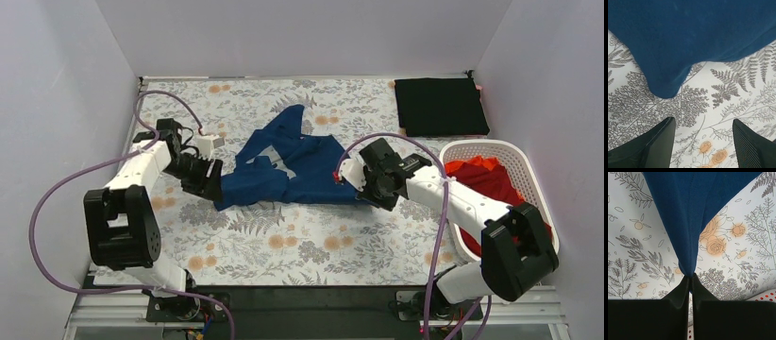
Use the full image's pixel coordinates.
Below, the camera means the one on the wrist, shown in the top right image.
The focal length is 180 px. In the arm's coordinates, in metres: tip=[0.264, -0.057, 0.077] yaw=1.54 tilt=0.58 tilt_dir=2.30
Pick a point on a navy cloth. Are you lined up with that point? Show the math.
Navy cloth: at (698, 28)
Going straight down, the gripper lands at: (677, 91)
Gap right in the picture ≈ 0.020 m
Gap up in the picture ≈ 0.065 m
Picture right, in the arm's axes = (cos(yaw), sin(yaw)) = (cos(1.54), sin(1.54)) = (0.031, 1.000)
Picture up, in the arm's axes = (-sin(yaw), cos(yaw)) = (-1.000, 0.031)
Move = gap right × picture right + gap up × picture up = 0.020 × (0.031, 1.000) + 0.065 × (-1.000, 0.031) = (-0.064, 0.022) m
Target = tip + move = (0.264, -0.057) + (-0.064, 0.022) = (0.200, -0.035) m
Length of the move = √((-0.064)² + 0.022²) = 0.068 m
Lined up (within 0.02 m)? 0.068 ≥ 0.02, so no
